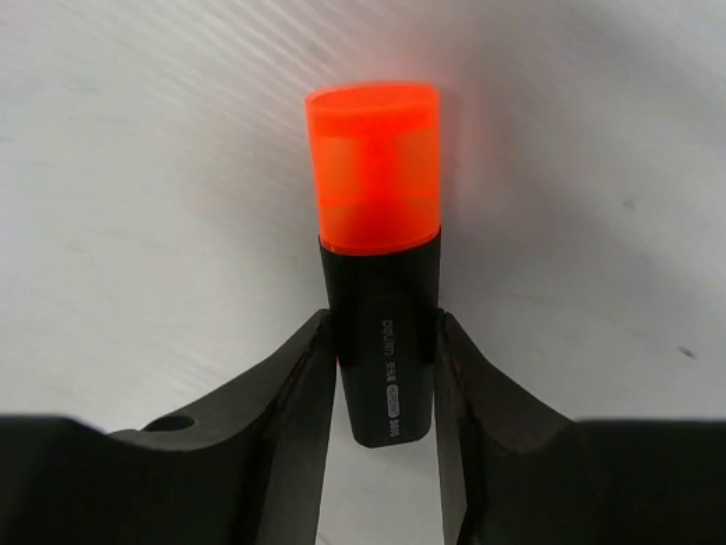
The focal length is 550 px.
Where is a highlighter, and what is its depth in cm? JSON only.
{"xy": [373, 130], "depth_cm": 10.1}
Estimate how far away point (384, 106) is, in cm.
10.1
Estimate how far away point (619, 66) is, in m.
0.117
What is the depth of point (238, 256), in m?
0.156
